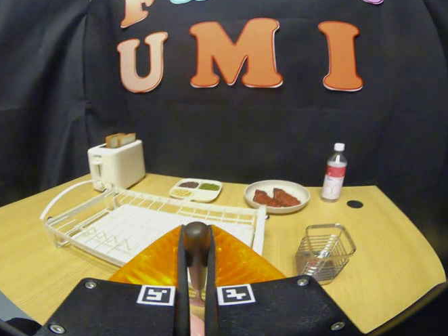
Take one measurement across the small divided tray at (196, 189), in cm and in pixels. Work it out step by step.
Actual span ≈ 15.4 cm
Edges: (172, 187), (220, 193)
Span in the image = √((220 − 172)² + (193 − 187)²) = 48 px
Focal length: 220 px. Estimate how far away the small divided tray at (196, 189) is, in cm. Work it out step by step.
Distance from the camera = focal length × actual span / span in the image = 220 × 15.4 / 48 = 70.6 cm
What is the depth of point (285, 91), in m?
0.699
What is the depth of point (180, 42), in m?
0.811
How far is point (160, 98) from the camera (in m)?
0.883
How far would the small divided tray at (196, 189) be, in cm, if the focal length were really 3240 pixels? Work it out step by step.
Distance from the camera = focal length × actual span / span in the image = 3240 × 15.4 / 48 = 1039.5 cm
